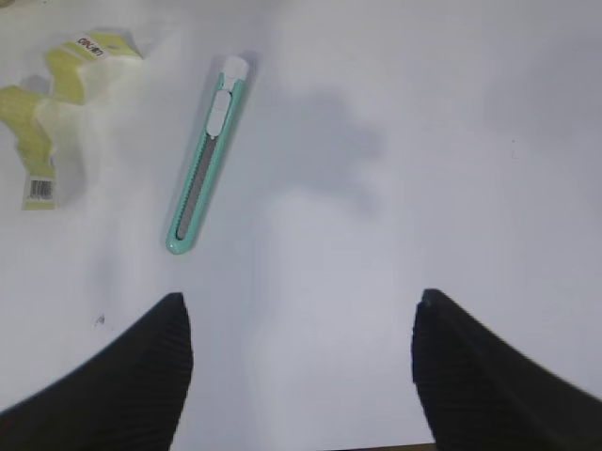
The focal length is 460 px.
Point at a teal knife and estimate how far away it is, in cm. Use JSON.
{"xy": [207, 169], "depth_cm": 28.4}
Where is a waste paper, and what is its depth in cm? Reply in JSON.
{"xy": [34, 144], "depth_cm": 27.7}
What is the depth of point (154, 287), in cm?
29.6
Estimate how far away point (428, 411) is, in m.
0.109
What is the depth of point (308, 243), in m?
0.291
